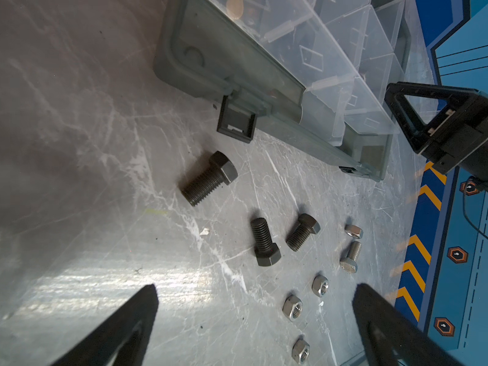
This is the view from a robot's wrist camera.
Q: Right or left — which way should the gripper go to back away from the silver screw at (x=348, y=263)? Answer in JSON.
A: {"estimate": "left"}
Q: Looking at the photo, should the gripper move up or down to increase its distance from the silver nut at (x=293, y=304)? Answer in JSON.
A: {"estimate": "up"}
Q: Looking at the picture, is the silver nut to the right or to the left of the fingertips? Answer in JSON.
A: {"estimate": "right"}
